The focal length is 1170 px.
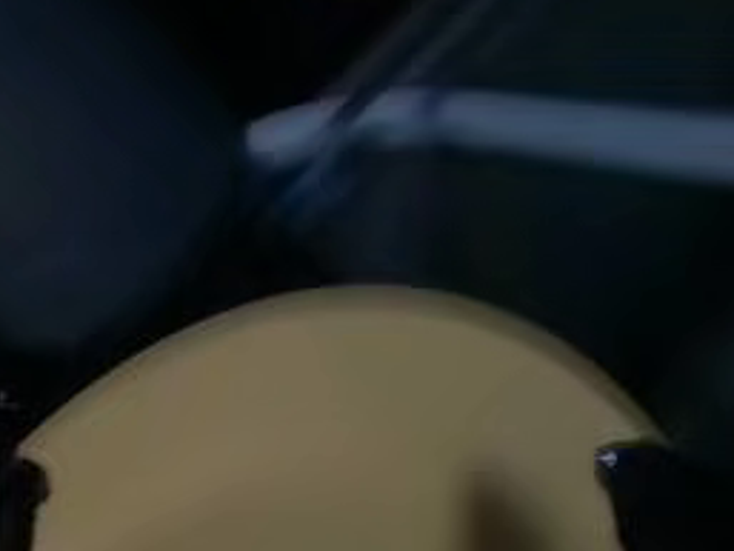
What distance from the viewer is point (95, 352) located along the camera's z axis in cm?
35.5

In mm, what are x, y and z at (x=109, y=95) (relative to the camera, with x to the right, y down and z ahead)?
(-73, -51, 324)

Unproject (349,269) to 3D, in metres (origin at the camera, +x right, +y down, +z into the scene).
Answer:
(-0.006, -0.002, 0.372)

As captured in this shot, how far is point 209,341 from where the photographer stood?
272mm

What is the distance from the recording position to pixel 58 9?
0.31m

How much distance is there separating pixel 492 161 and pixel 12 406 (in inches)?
6.87

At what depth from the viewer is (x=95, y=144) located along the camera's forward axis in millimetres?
324

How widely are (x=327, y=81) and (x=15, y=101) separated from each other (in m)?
0.12

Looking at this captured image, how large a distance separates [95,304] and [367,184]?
0.10 m

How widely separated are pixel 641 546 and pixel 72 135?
0.25 m

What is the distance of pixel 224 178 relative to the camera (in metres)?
0.36

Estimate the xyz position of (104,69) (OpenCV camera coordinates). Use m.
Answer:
(-0.074, -0.058, 0.322)

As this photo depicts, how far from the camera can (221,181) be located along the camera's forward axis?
0.36m

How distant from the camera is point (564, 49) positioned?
397mm

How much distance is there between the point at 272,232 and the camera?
0.36 m

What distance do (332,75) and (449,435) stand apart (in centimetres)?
21.5

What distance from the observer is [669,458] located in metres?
0.11
